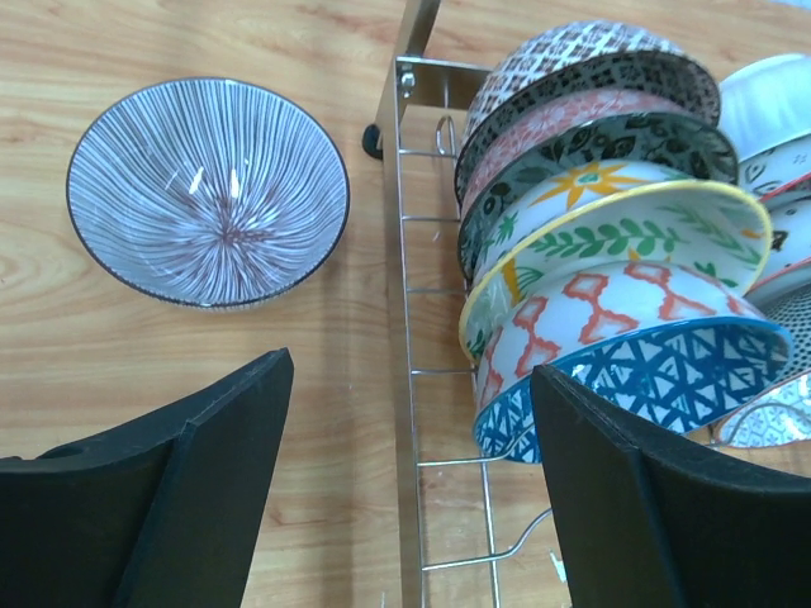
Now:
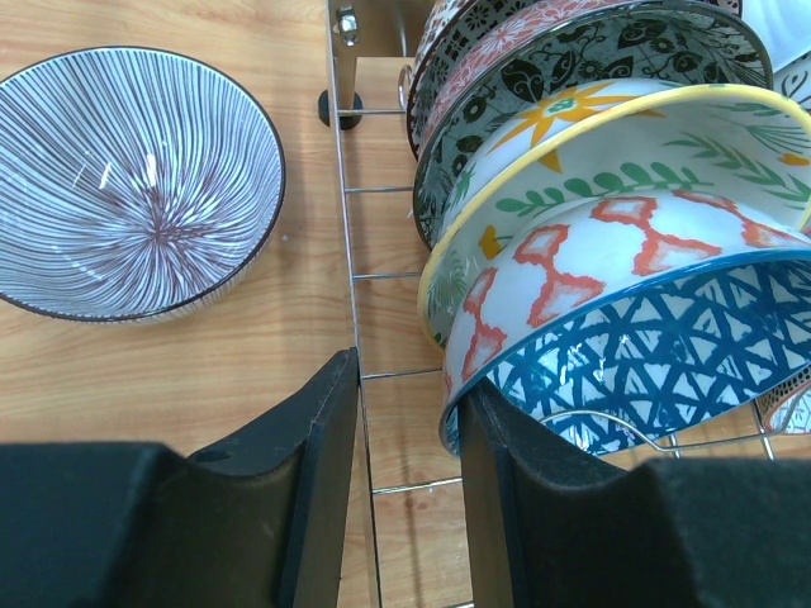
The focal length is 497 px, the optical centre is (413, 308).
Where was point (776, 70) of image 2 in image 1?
[742, 160]
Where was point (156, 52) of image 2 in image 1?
[247, 86]
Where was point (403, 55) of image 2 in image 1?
[444, 107]
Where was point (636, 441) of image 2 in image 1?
hidden
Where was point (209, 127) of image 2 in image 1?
[279, 150]
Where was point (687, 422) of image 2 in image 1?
hidden
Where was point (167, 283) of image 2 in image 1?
[233, 279]
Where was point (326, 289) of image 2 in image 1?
[362, 296]
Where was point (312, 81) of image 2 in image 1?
[358, 115]
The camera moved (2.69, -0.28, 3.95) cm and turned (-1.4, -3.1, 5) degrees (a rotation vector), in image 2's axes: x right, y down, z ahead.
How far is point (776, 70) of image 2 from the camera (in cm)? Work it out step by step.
In image 1: (742, 160)
Lens distortion: small
Without the rotation = (742, 160) rotated by (1.4, 3.1, -5) degrees = (770, 110)
Parallax in y = 110 - 70 = 40 px
Pixels from centre = 110 - 308 = -198 px
Depth = (focal length * move down - pixels from centre * move ahead) / parallax = (497 * (-0.28) - (-198) * 3.95) / 40 = (-139.16 - (-782.1)) / 40 = 642.94 / 40 = 16.1 cm
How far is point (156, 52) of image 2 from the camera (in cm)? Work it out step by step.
In image 1: (247, 86)
Lens distortion: small
Without the rotation = (247, 86) rotated by (1.4, 3.1, -5) degrees = (256, 89)
Parallax in x = 256 - 156 = 100 px
Pixels from centre = 256 - 413 = -157 px
Depth = (focal length * move right - pixels from centre * move ahead) / parallax = (497 * 2.69 - (-157) * 3.95) / 100 = (1336.93 - (-620.15)) / 100 = 1957.08 / 100 = 19.6 cm
